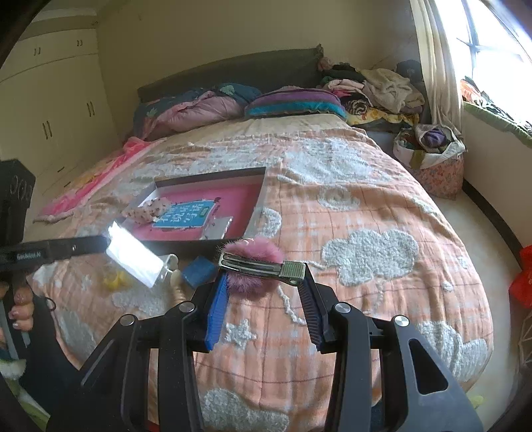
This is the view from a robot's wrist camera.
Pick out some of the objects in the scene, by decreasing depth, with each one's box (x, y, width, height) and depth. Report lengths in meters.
1. pink box: [117, 167, 149, 91]; 0.409 m
2. blue card: [153, 200, 61, 28]; 0.369 m
3. pink blanket: [30, 115, 463, 317]; 0.278 m
4. blue square object: [182, 256, 36, 33]; 0.243 m

